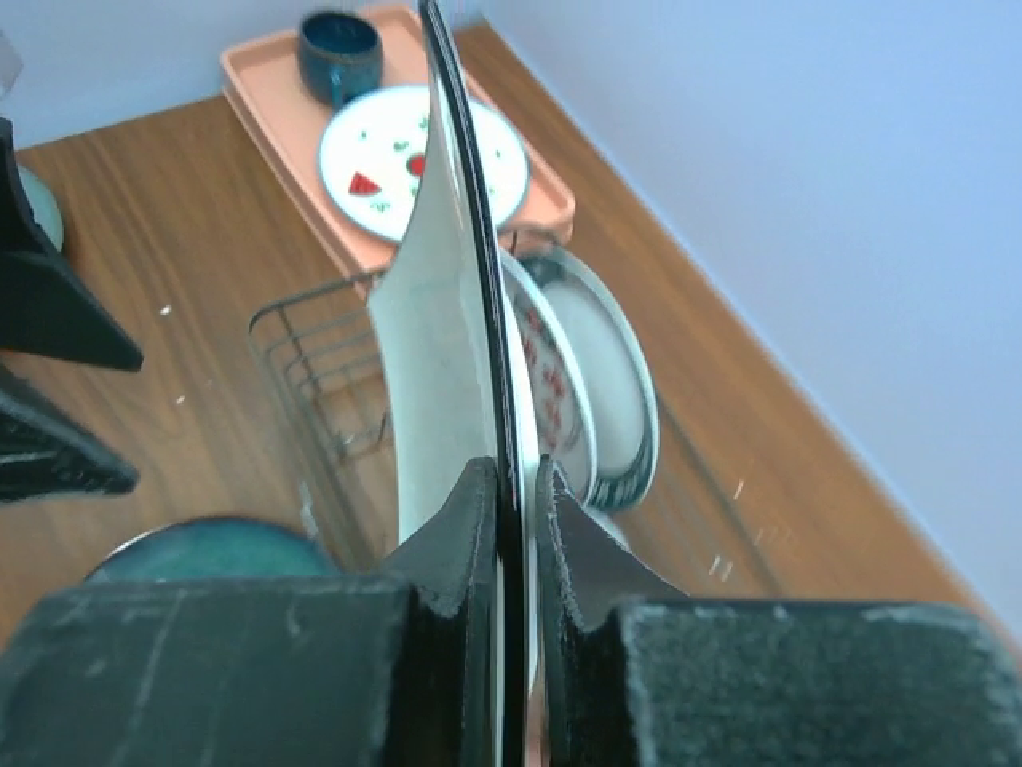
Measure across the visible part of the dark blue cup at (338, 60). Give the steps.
True size: about 8.1 cm
Edges: (299, 60), (382, 60)
Apparent size = 382 - 299 = 83 px
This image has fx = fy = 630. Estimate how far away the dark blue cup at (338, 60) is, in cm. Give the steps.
Depth = focal length * true size / apparent size = 630 * 8.1 / 83 = 61.5 cm
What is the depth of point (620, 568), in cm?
8.3
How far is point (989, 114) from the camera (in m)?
0.405
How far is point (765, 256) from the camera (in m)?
0.606
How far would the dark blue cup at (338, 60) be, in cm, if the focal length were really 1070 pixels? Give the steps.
Depth = focal length * true size / apparent size = 1070 * 8.1 / 83 = 104.4 cm
